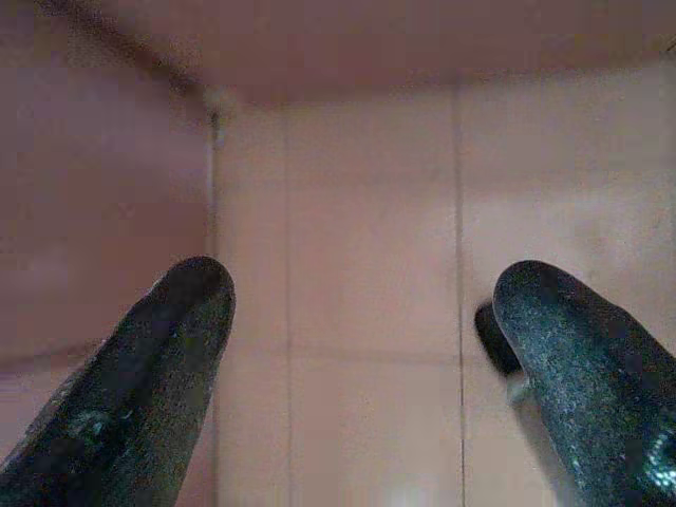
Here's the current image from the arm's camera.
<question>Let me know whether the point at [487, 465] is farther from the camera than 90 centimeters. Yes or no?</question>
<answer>No.</answer>
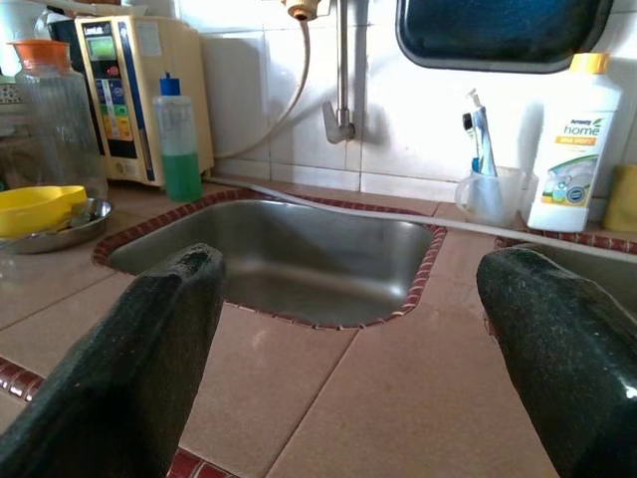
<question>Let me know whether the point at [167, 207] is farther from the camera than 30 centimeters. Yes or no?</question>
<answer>Yes.</answer>
